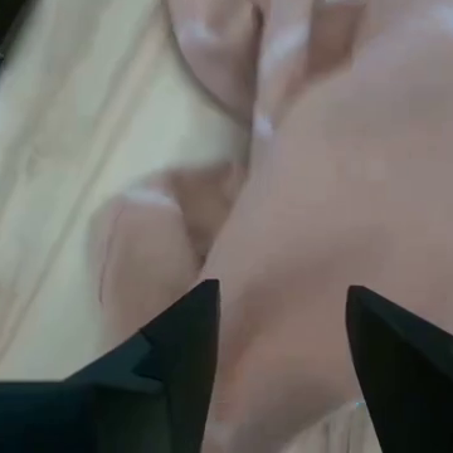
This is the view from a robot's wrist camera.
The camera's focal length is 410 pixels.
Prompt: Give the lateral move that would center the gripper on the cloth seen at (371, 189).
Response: Right by 4.2 cm

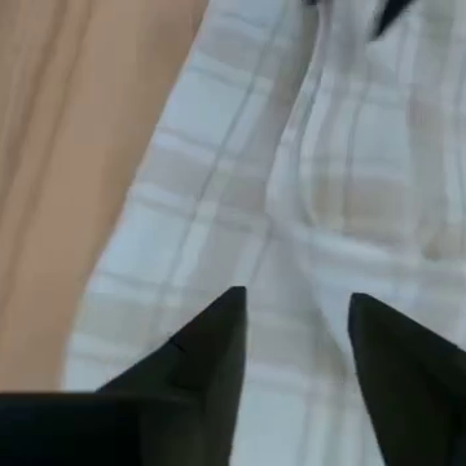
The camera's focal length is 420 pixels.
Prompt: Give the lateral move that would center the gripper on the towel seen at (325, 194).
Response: Right by 2.6 cm

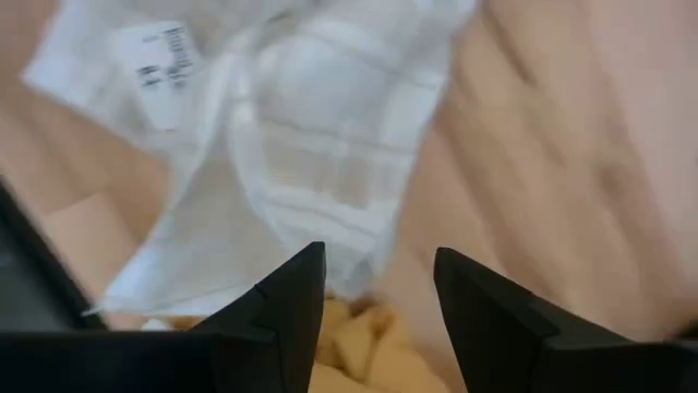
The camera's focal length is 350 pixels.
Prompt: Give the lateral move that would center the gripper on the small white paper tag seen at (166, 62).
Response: Left by 11.3 cm

